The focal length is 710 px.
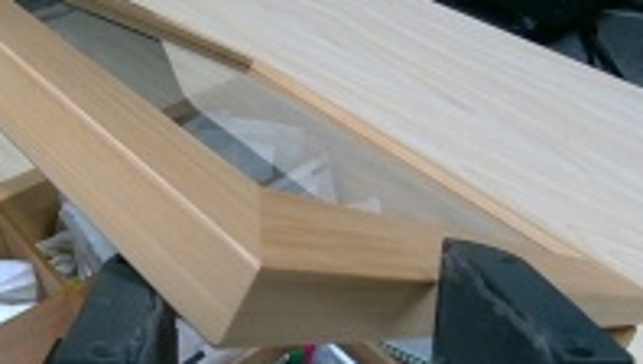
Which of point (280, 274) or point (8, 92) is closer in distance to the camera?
point (280, 274)

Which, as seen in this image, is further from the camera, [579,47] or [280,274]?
[579,47]

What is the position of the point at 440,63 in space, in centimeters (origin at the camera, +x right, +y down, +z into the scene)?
(8.7, -8.8, 55.7)

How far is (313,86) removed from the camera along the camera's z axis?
52.2cm

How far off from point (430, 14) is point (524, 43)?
82 millimetres

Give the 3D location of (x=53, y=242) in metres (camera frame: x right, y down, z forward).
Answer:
(-0.120, 0.027, 0.305)

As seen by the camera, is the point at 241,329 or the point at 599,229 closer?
the point at 241,329

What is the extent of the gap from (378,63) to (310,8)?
0.107 metres

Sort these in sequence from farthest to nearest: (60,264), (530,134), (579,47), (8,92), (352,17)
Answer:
(579,47) → (352,17) → (530,134) → (60,264) → (8,92)

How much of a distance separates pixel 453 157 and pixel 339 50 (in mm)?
153

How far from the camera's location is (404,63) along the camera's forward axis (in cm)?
55.5

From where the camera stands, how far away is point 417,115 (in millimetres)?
498

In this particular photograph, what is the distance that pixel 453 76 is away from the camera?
21.30 inches

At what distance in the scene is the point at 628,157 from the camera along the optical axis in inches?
18.66

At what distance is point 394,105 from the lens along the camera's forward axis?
50.7 centimetres

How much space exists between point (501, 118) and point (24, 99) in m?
0.427

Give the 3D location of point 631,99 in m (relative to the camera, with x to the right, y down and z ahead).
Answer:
(0.216, -0.056, 0.528)

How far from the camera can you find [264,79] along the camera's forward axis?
0.384m

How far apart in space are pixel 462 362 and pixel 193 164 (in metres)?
0.046

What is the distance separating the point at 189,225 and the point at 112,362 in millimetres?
22

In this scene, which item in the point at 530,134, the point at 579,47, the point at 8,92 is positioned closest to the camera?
the point at 8,92

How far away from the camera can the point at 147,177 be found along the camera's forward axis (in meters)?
0.088

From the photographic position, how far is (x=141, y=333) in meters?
0.073
